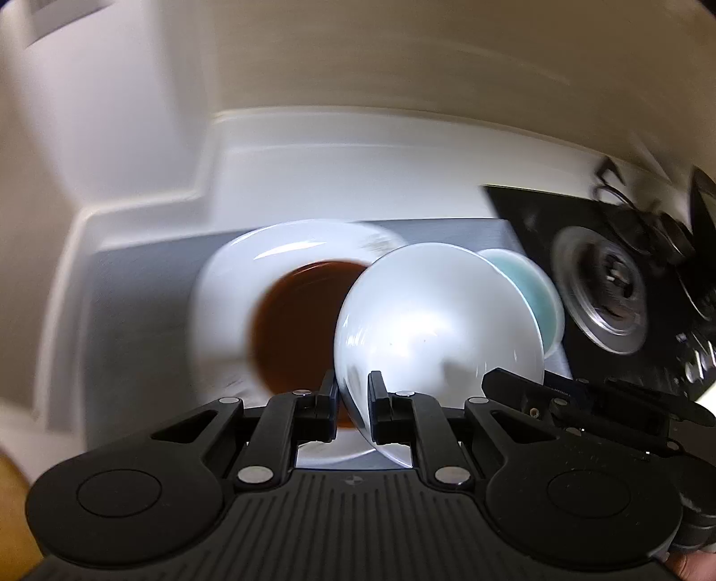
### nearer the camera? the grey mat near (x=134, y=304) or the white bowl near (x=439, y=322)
the white bowl

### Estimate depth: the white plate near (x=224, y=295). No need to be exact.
26 cm

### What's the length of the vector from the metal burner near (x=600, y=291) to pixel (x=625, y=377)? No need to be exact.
12 cm

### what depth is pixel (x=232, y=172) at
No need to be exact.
36 cm

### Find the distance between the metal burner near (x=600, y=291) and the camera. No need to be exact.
34 cm

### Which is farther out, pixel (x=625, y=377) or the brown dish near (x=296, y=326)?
pixel (x=625, y=377)

